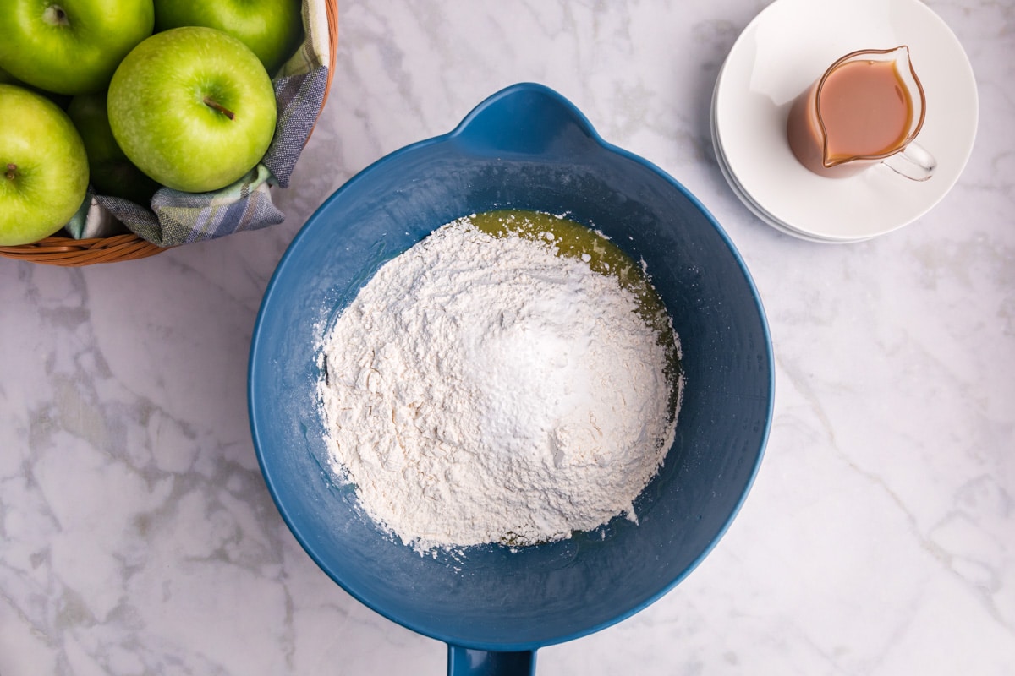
Can you tell me which is farther away, the granny smith apple at (x=192, y=107) or the caramel sauce in pitcher at (x=854, y=115)?
the caramel sauce in pitcher

Please check if the caramel sauce in pitcher at (x=854, y=115)'s width goes beyond 3.2 cm. Yes or no?
yes

Planning a pinch grasp on the granny smith apple at (x=192, y=107): how wide is it? Round it.
8 cm

how far between the granny smith apple at (x=192, y=107) and the caramel sauce in pitcher at (x=854, y=115)
Round it.
34 cm

